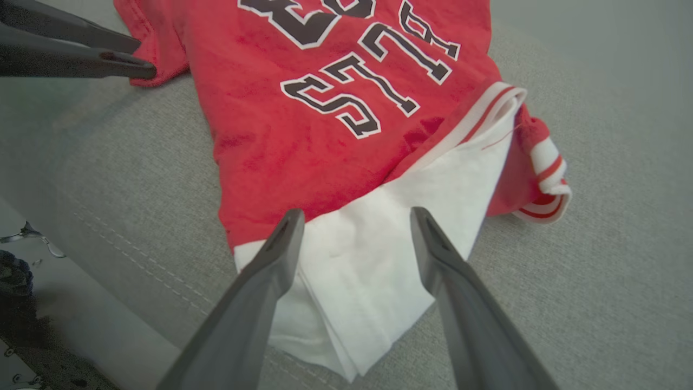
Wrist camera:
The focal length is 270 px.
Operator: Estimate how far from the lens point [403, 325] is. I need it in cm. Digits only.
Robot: 11.7
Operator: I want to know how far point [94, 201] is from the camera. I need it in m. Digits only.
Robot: 0.140
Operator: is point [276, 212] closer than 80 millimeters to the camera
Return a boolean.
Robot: False
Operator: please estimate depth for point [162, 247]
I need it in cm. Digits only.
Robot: 13.4
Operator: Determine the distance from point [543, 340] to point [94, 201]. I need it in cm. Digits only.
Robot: 24.7
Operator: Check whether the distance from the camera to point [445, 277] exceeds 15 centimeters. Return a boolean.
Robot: False
